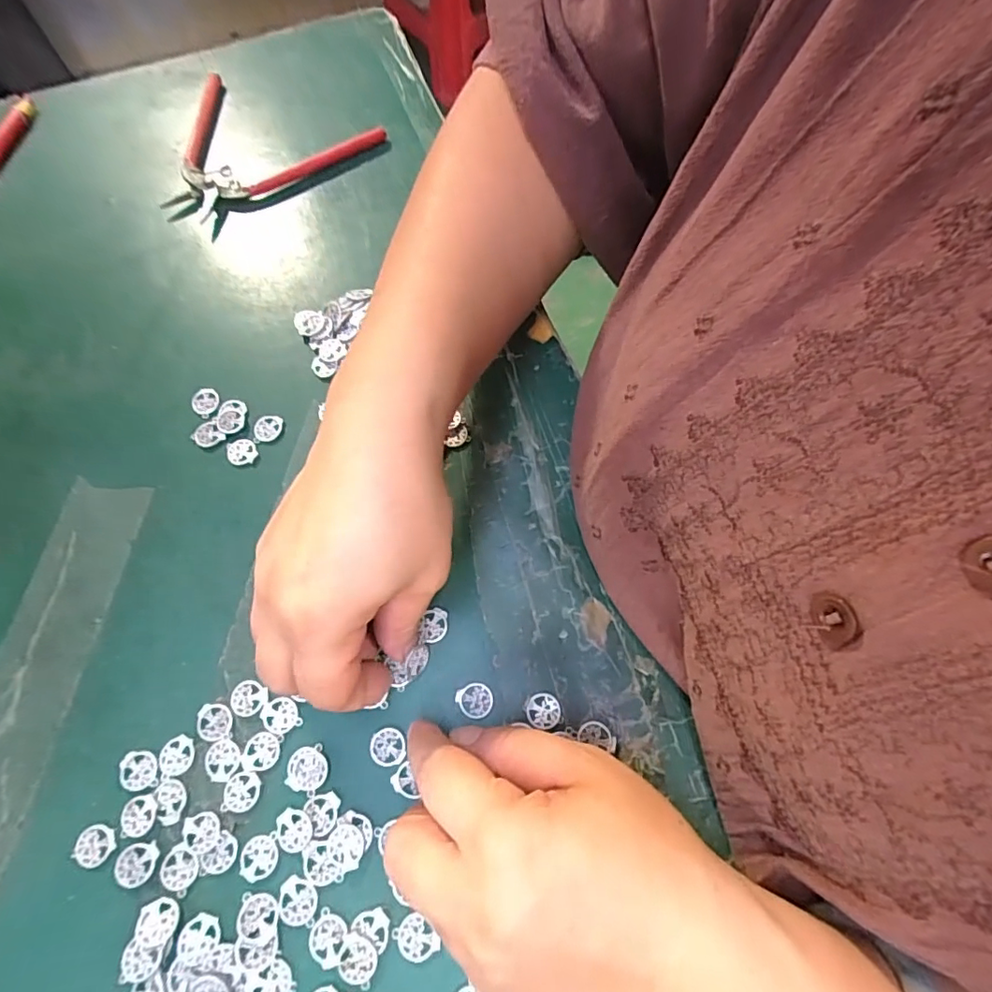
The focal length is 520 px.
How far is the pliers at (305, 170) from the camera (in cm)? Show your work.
Edge pixels: (204, 84), (387, 143)
Real size parallel to the image plane ≈ 13.6 cm
Apparent size = √((387 − 204)² + (143 − 84)²) = 192 px
Depth = focal length × real size ÷ apparent size = 520 × 13.6 ÷ 192 = 36.8 cm
